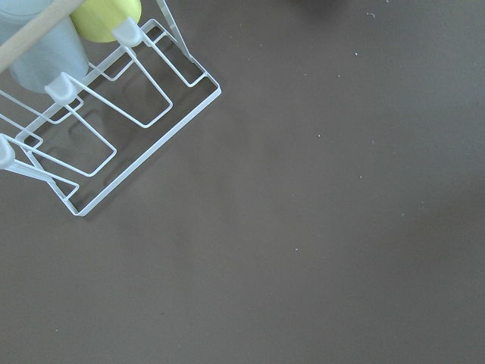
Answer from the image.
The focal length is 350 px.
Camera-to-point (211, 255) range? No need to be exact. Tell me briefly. The camera is separated from point (211, 255) by 0.40 m.
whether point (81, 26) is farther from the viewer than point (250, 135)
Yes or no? no
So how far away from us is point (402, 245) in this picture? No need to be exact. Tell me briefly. The distance from the camera to point (402, 245) is 0.38 m.
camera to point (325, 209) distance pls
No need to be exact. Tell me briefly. In camera coordinates, point (325, 209) has a depth of 0.39 m.
